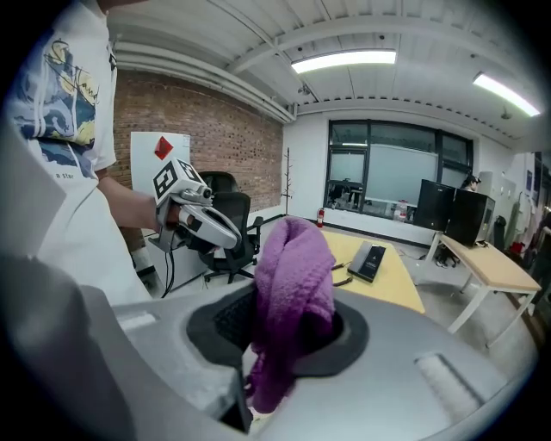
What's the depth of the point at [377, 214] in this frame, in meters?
about 2.481 meters
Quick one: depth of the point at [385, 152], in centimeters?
about 209.9 centimeters
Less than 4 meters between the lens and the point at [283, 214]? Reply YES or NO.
YES
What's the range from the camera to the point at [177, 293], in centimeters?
about 98.4 centimeters
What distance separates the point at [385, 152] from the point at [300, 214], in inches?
about 93.4 inches
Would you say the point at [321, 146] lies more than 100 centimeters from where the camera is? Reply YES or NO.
YES
